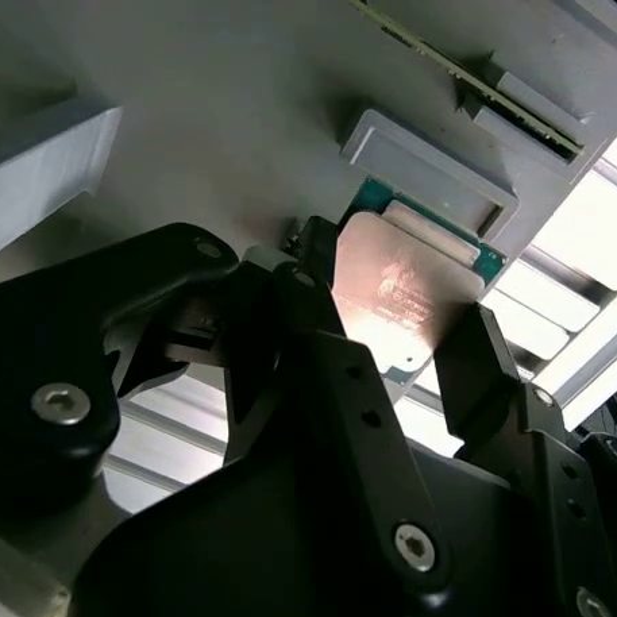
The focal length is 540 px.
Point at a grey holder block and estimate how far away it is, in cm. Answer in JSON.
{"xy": [381, 147], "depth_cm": 16.2}
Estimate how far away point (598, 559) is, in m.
0.075
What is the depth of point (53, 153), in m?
0.143
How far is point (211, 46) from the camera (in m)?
0.160
